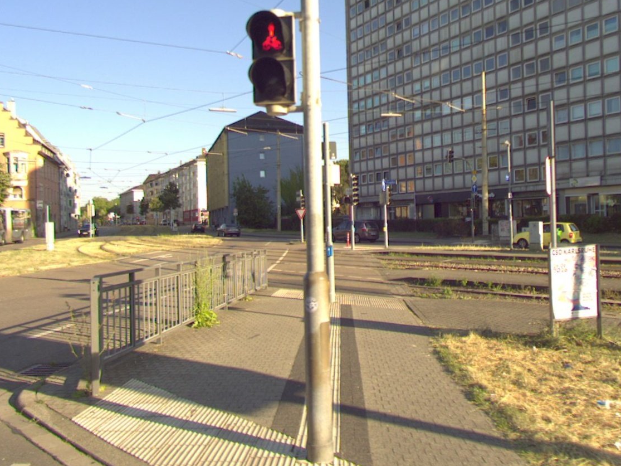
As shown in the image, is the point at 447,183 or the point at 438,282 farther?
the point at 447,183

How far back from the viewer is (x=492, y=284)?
13.0 m

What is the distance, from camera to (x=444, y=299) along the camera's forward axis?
10.5 metres

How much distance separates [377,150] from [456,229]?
26.0 metres

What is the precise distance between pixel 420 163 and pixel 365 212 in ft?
42.6

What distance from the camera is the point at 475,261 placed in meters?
20.3

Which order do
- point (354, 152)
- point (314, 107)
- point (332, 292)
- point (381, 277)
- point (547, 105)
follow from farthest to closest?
1. point (354, 152)
2. point (381, 277)
3. point (332, 292)
4. point (547, 105)
5. point (314, 107)

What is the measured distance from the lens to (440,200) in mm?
55409

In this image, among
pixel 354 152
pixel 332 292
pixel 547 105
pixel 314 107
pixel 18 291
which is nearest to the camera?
pixel 314 107

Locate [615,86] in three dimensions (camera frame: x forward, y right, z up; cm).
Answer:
(3920, 2249, 1049)

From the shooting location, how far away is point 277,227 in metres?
70.7

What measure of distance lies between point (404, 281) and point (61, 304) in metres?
8.05

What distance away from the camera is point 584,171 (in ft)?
137

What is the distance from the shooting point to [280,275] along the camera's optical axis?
16.7m

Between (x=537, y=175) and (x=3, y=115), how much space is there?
7047 centimetres

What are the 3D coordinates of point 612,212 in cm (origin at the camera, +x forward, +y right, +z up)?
(3332, 1877, 123)

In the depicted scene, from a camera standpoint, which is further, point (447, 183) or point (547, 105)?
point (447, 183)

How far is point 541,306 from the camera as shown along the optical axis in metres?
9.15

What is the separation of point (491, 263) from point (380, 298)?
948 cm

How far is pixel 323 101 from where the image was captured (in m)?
3.38

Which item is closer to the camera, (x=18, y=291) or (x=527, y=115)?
(x=18, y=291)

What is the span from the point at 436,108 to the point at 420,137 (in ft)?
11.4

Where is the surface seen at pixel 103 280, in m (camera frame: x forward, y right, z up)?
(15.86, -5.69, -1.26)
